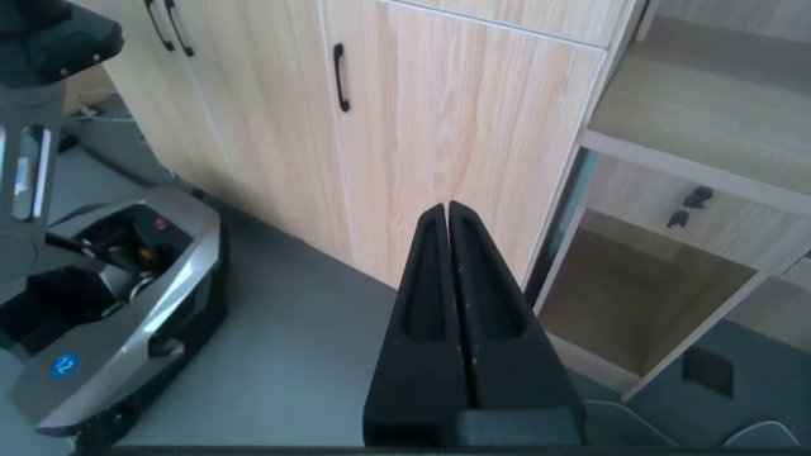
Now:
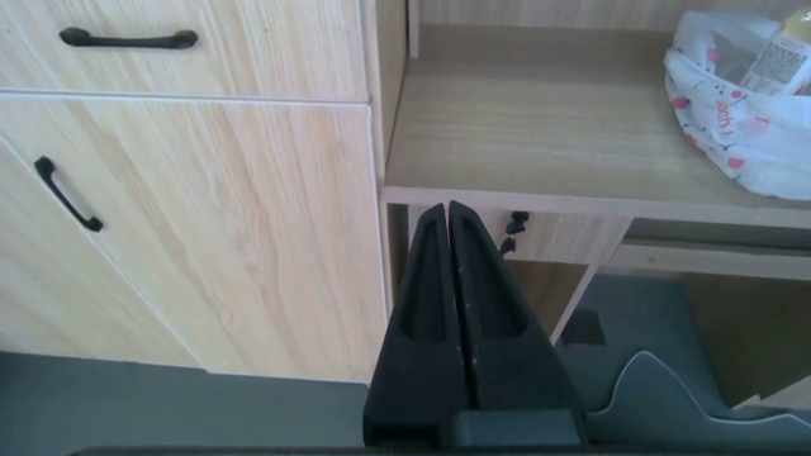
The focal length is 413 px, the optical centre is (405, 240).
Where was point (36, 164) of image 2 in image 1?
[334, 47]
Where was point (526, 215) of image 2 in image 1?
[710, 194]
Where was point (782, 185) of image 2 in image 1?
out of view
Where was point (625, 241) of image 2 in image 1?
[808, 255]
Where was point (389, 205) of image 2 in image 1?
[580, 149]
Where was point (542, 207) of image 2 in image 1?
[733, 188]
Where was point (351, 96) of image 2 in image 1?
[595, 40]
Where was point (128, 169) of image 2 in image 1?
[391, 66]
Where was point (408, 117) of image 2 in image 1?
[621, 85]
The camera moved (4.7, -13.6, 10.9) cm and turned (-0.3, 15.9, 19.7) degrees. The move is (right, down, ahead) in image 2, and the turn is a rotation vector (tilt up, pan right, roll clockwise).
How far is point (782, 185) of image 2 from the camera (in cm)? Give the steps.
Match in image 1: out of view, so can't triangulate
Depth by eye ~ 44.8 cm
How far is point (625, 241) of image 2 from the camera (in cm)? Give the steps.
Match in image 1: (808, 255)
Lens distortion: small
Without the rotation = (808, 255) rotated by (0.3, -15.9, -19.7) degrees = (616, 156)
Parallax in y = 156 - 241 = -85 px
Pixels from centre = 156 - 240 = -84 px
Depth = (focal length * move down - pixels from centre * move ahead) / parallax = (413 * (-13.6) - (-84) * 10.9) / (-85) = (-5616.8 - (-915.6)) / (-85) = -4701.2 / (-85) = 55.3 cm
